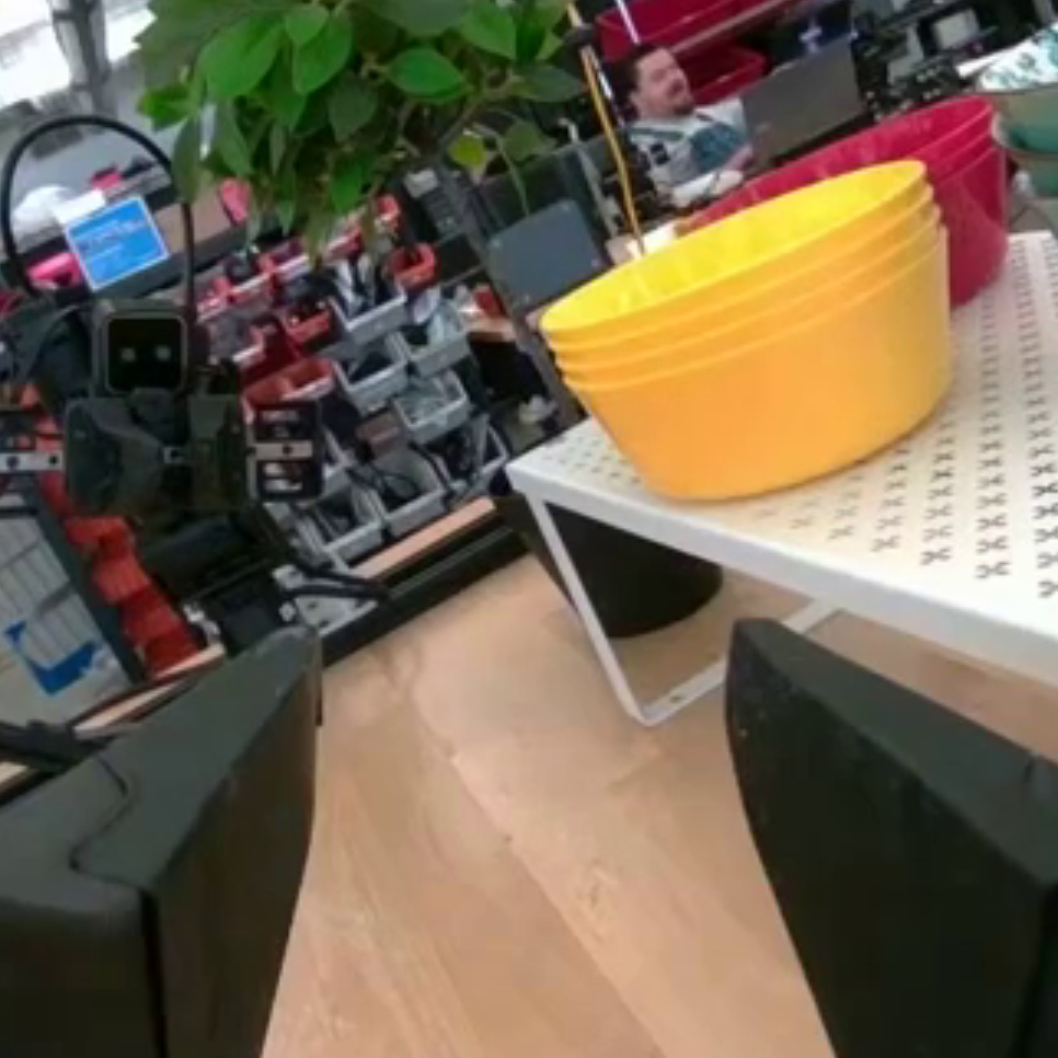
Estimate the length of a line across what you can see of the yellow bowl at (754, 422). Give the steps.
True size ≈ 9.4 cm
Edges: (625, 455), (949, 335)
Size in the image = sqrt((949 - 625)^2 + (455 - 335)^2) = 346 px
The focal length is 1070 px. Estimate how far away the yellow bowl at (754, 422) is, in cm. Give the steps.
Distance = focal length * true size / size in the image = 1070 * 9.4 / 346 = 29.1 cm
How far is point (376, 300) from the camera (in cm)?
241.7
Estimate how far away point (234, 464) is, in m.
0.56
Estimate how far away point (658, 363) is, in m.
0.29
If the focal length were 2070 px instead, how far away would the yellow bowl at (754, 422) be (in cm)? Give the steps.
Distance = focal length * true size / size in the image = 2070 * 9.4 / 346 = 56.2 cm
